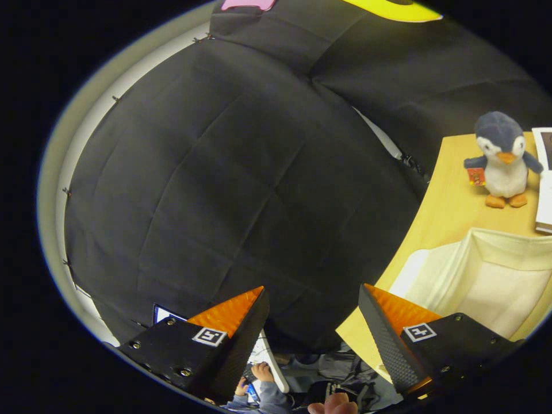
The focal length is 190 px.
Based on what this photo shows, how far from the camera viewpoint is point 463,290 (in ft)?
0.434

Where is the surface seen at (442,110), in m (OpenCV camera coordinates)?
(0.560, -0.420, 0.385)

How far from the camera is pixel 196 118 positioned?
0.669 meters

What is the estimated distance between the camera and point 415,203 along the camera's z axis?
0.900 meters

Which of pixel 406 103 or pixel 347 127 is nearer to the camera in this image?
pixel 406 103

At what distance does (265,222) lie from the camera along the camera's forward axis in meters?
0.765

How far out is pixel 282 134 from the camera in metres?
0.748

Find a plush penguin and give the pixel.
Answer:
(501,161)

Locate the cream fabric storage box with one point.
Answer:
(505,270)

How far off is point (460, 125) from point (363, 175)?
54.1 cm

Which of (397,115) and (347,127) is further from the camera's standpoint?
(347,127)

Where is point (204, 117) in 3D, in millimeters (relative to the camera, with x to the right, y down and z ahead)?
(-322, -430, 675)

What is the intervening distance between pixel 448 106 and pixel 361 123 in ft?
1.595

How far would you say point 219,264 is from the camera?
73.4 cm

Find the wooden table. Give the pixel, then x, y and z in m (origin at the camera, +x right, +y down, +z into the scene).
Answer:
(445,201), at (0.447, -0.024, 0.356)

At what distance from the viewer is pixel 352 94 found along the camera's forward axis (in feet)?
2.250

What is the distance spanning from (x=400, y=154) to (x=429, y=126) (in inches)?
15.75

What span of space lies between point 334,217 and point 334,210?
0.033 meters

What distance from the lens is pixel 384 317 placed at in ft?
0.244

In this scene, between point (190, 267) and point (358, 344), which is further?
point (190, 267)
